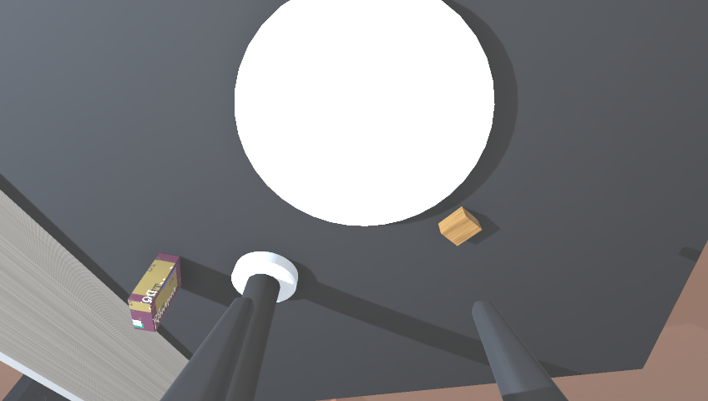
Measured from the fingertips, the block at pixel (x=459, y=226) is 27.6cm away.
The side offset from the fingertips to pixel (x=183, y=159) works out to 19.3cm to the left.
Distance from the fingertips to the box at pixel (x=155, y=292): 36.8cm.
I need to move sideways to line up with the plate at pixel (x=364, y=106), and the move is 0.5cm to the right.
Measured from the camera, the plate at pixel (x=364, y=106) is 31.5cm away.
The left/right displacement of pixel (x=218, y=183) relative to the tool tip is 16.2cm to the left.
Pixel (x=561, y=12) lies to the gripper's right.
